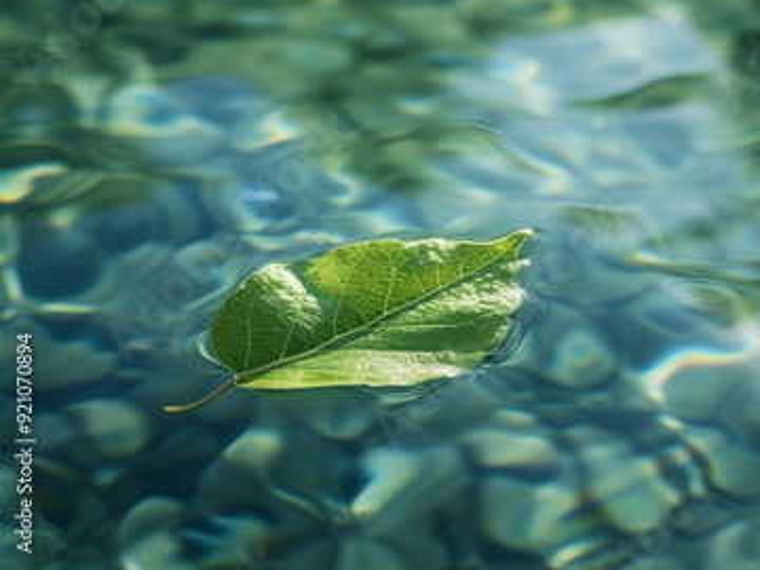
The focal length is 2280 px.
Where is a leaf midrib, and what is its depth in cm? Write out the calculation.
Location: (374, 321)
Endpoints: (235, 381), (518, 248)
Apparent size = √((518 − 235)² + (381 − 248)²) = 313 px
Actual size ≈ 7.3 cm
Depth = focal length × actual size / apparent size = 2280 × 7.3 / 313 = 53.2 cm
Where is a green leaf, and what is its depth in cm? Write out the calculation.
Location: (368, 315)
Endpoints: (165, 408), (516, 286)
Apparent size = √((516 − 165)² + (408 − 286)²) = 372 px
Actual size ≈ 8.9 cm
Depth = focal length × actual size / apparent size = 2280 × 8.9 / 372 = 54.5 cm
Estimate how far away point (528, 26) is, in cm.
66.6
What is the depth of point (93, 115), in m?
0.623
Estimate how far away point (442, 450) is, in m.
0.520
